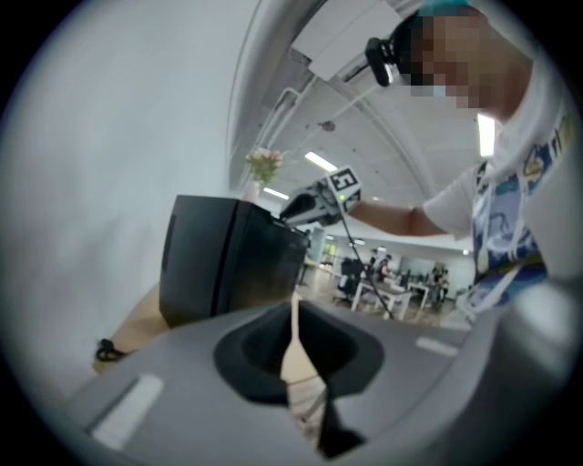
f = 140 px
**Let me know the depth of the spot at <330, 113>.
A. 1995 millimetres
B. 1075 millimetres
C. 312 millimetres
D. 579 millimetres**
A. 1995 millimetres

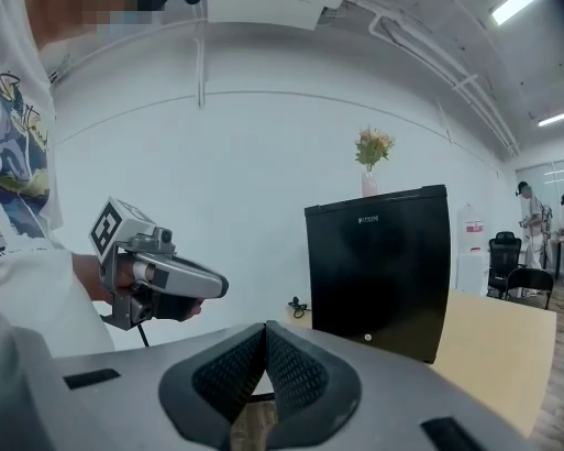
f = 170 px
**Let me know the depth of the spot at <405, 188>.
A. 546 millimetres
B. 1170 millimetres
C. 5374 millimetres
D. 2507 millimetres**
B. 1170 millimetres

